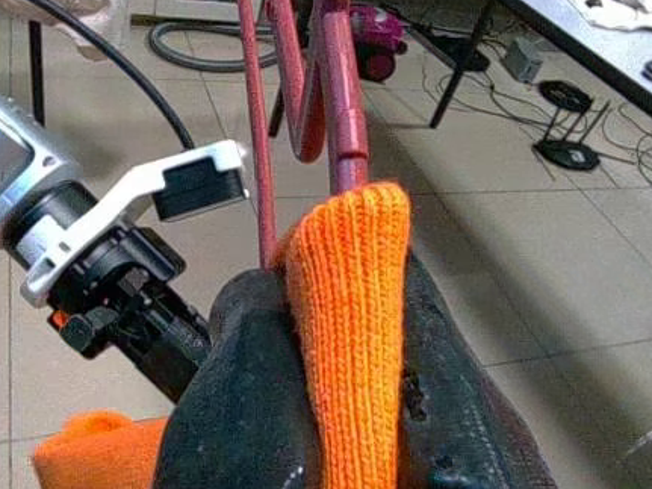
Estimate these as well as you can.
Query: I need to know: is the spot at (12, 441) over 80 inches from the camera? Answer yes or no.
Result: no
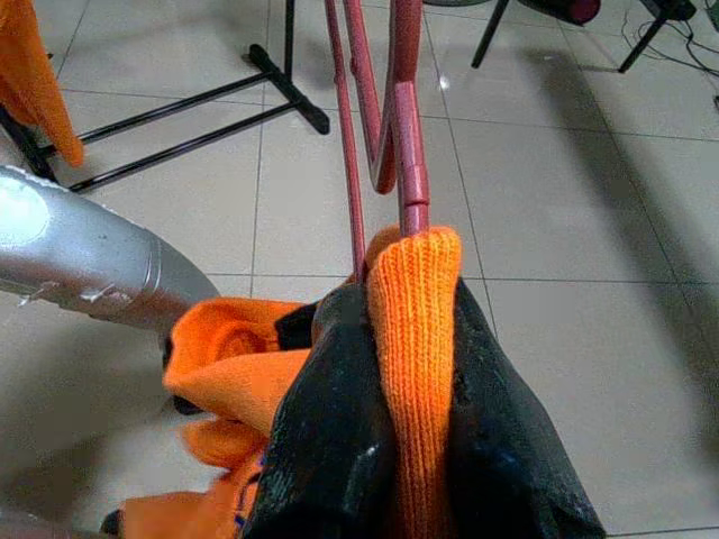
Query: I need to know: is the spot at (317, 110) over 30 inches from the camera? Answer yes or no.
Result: yes
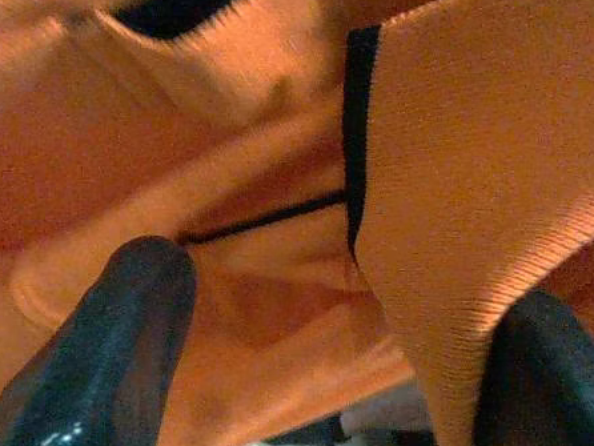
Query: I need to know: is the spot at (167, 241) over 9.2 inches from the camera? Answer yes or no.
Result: no
